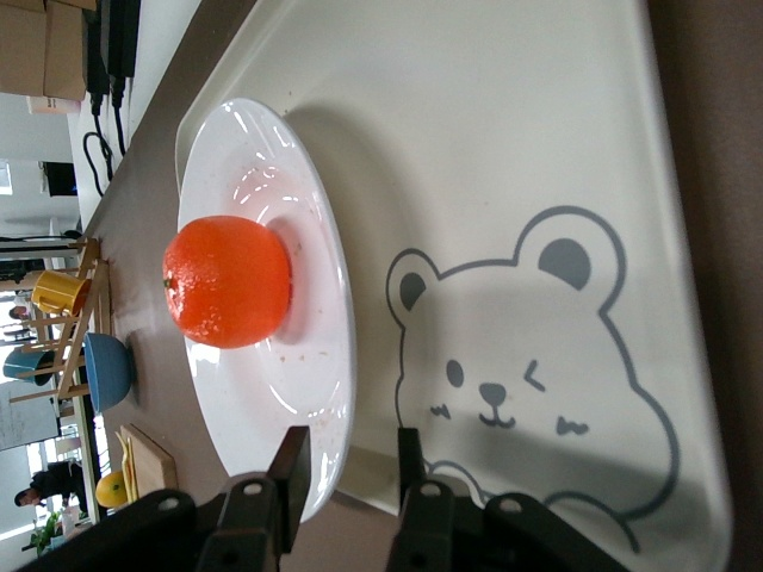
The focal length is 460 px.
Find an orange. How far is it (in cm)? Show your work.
Position in the image: (227, 262)
Edges: (227, 216), (227, 347)
Span in pixels = 347 - 216 = 131 px
Actual span: about 7.2 cm
Depth = focal length * actual span / span in pixels = 460 * 7.2 / 131 = 25.3 cm
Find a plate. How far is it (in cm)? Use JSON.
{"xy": [250, 169], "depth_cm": 27.0}
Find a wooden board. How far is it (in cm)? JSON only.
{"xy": [155, 464], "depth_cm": 61.3}
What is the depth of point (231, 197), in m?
0.294
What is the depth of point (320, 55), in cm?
23.0
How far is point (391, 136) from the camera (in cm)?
19.6
